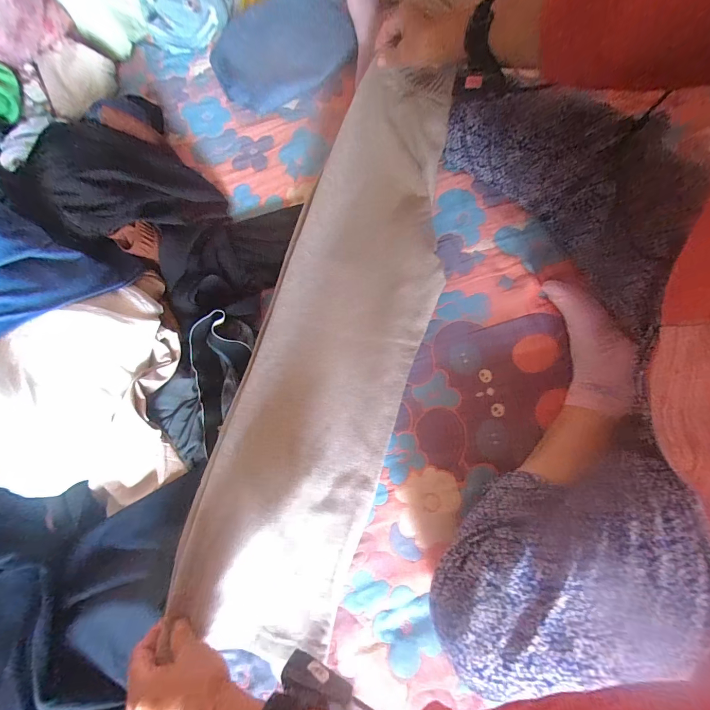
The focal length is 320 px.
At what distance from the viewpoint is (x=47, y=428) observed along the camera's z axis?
1.322 feet

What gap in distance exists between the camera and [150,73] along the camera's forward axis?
694mm

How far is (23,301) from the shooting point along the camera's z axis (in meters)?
0.395

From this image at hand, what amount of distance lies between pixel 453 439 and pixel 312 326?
10.81 inches

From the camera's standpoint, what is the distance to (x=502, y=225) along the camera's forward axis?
1.850ft

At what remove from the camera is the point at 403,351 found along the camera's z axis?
1.644 ft

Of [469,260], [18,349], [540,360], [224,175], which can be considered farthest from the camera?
[224,175]

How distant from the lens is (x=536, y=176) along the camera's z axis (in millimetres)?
489

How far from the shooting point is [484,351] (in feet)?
1.673

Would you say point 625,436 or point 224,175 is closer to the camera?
point 625,436

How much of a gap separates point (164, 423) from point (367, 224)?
0.434 metres

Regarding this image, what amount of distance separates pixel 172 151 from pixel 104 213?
22.4 centimetres

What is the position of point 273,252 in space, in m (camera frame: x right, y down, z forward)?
(-0.148, -0.185, 0.588)

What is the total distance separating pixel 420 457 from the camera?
1.566 feet

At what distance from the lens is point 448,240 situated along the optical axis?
56.5 centimetres

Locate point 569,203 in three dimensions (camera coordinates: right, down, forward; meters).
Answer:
(0.310, -0.218, 0.469)

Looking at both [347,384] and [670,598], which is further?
[347,384]

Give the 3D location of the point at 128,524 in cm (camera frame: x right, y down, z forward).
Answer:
(-29.7, 22.2, 42.5)

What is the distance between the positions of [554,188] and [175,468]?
2.207ft

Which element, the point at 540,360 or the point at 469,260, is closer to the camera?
the point at 540,360

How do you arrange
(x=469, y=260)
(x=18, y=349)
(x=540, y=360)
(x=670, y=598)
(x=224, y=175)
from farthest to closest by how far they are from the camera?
(x=224, y=175)
(x=469, y=260)
(x=540, y=360)
(x=18, y=349)
(x=670, y=598)

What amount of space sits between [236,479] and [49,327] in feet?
0.978

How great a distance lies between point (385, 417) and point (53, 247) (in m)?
0.526
